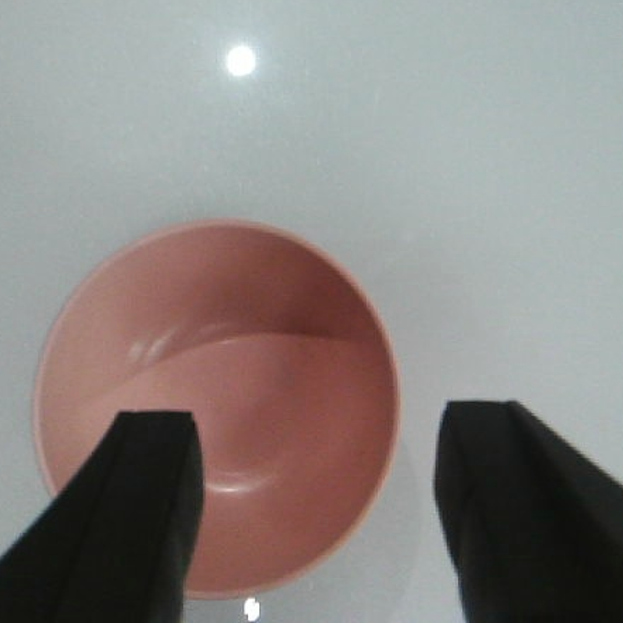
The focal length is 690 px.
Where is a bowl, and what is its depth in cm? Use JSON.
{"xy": [226, 320], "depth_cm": 31.1}
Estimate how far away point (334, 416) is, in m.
0.294
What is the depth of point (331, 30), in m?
0.359
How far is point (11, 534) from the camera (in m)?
0.306
